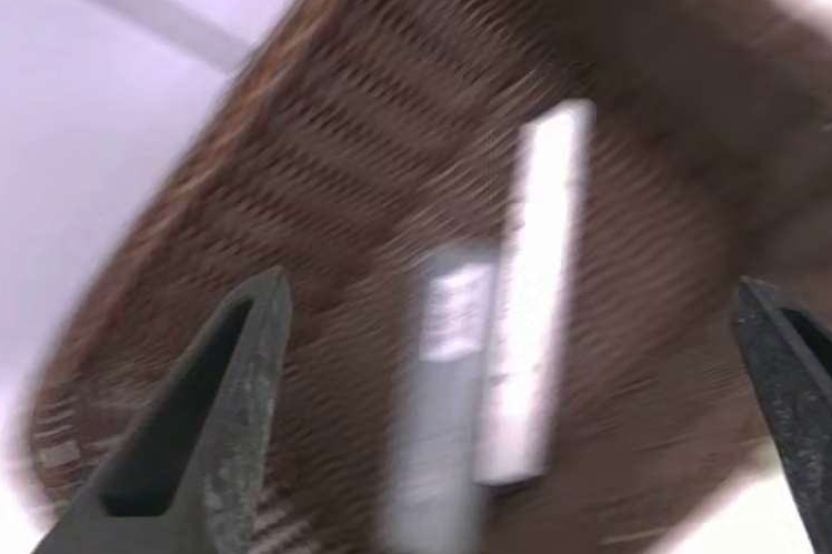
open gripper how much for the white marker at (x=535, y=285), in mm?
The white marker at (x=535, y=285) is approximately 29mm in width.
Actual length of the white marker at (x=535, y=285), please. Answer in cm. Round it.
The estimated length of the white marker at (x=535, y=285) is 16cm.
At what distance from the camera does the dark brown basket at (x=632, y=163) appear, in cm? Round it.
The dark brown basket at (x=632, y=163) has a depth from the camera of 28cm.
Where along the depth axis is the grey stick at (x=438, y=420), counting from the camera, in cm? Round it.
The camera sees the grey stick at (x=438, y=420) at a depth of 29cm.
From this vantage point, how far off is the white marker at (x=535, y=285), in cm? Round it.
From where the picture was taken, the white marker at (x=535, y=285) is about 29cm away.
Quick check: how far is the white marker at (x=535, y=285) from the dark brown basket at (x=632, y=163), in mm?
The estimated distance from the dark brown basket at (x=632, y=163) to the white marker at (x=535, y=285) is 61mm.
